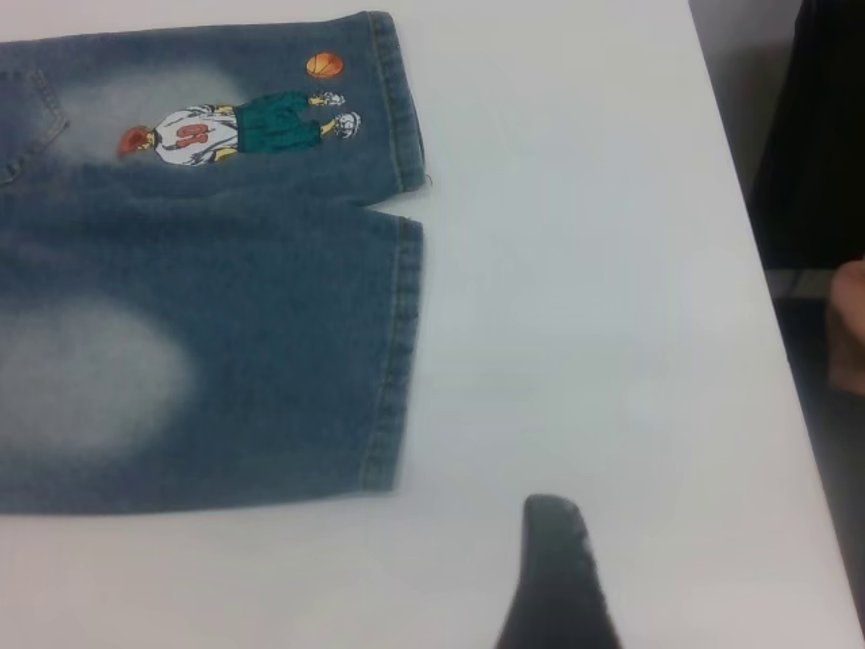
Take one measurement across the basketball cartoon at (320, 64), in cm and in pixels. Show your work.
True span ~ 2.8 cm
Edges: (307, 64), (343, 64)
Apparent span = 343 - 307 = 36 px
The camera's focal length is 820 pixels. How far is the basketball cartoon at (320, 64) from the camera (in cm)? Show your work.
Depth = focal length * true span / apparent span = 820 * 2.8 / 36 = 63.8 cm
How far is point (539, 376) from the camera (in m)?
0.463
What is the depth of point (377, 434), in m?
0.447
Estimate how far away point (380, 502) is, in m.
0.429
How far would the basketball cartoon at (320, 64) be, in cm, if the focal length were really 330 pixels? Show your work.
Depth = focal length * true span / apparent span = 330 * 2.8 / 36 = 25.7 cm
